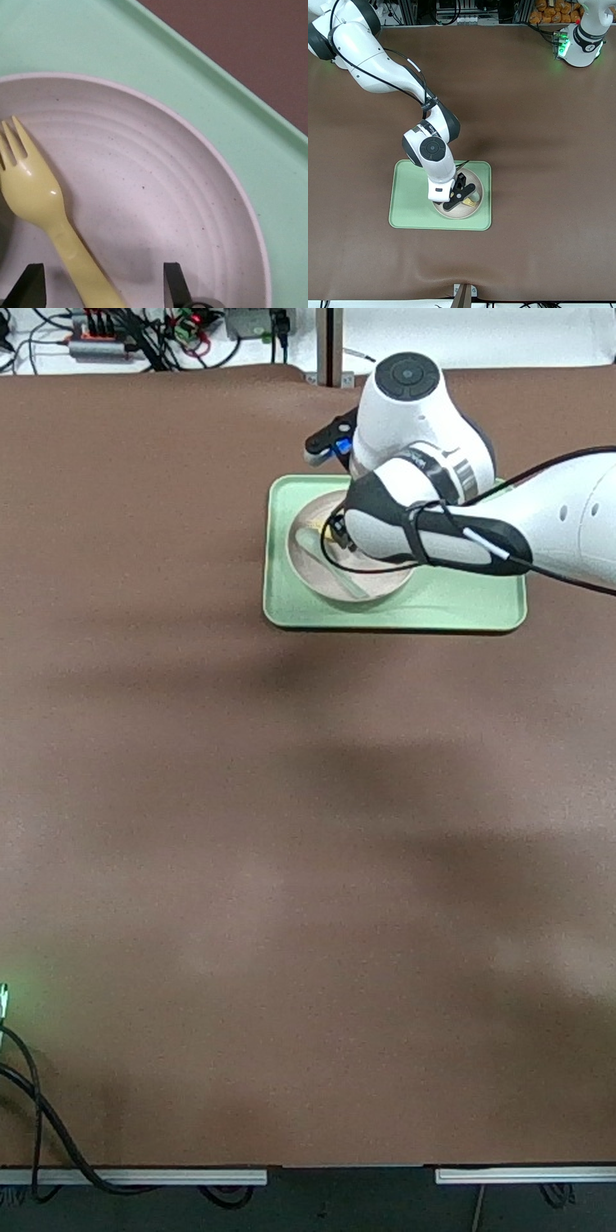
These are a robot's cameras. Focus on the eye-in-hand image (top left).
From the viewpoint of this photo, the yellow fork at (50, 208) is 0.16 m away.
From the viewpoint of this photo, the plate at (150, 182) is 0.17 m away.
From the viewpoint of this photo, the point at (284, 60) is 0.20 m away.
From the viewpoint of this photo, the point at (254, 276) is 0.16 m away.
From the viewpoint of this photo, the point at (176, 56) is 0.18 m away.
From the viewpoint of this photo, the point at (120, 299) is 0.17 m away.
